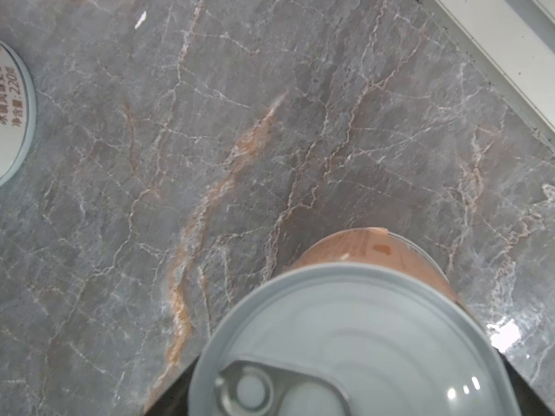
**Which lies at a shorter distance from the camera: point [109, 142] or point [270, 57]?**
Point [270, 57]

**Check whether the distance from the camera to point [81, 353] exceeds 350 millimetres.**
No

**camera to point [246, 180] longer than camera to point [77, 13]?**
No

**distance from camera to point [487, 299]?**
113 millimetres

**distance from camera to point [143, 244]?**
162 millimetres

